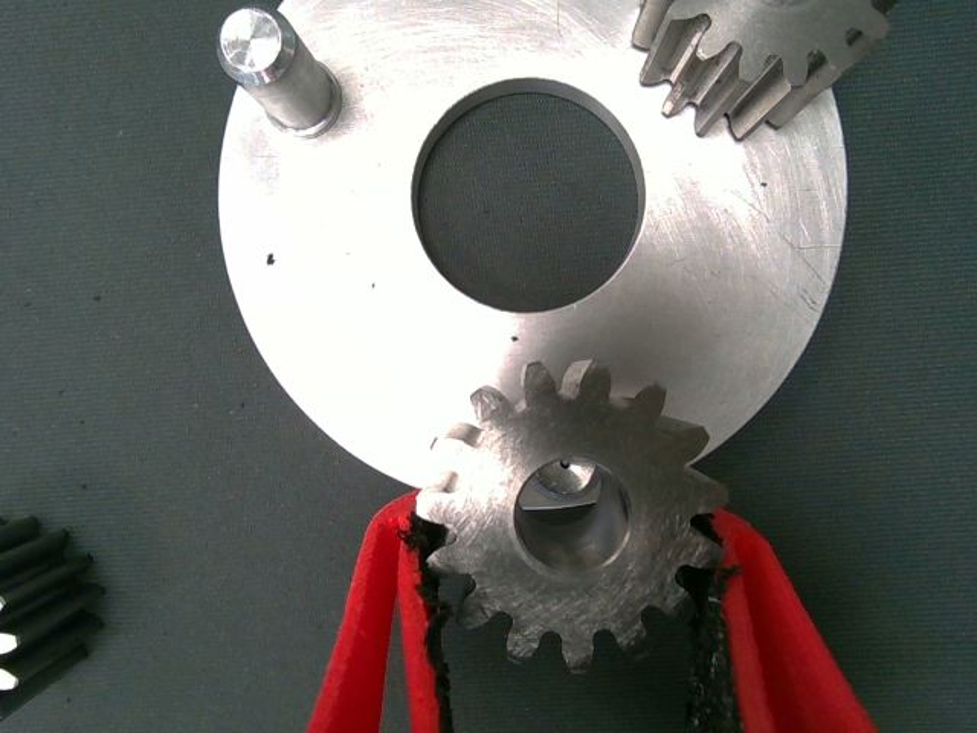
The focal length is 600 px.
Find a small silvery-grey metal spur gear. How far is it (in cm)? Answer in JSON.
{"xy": [568, 500], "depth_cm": 11.9}
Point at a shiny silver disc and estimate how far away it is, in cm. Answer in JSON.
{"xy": [707, 313], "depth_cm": 12.9}
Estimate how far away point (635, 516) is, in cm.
7.8
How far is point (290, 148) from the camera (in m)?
0.13
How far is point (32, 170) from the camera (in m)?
0.14
